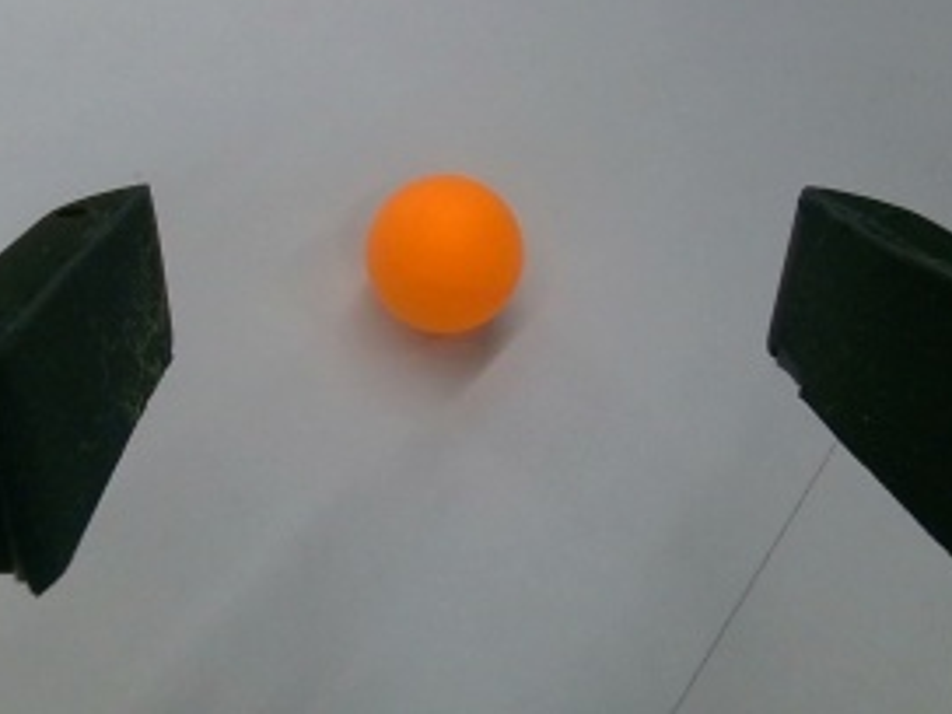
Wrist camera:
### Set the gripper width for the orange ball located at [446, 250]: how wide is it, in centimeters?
3.7 cm

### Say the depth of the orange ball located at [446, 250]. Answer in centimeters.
17.6 cm

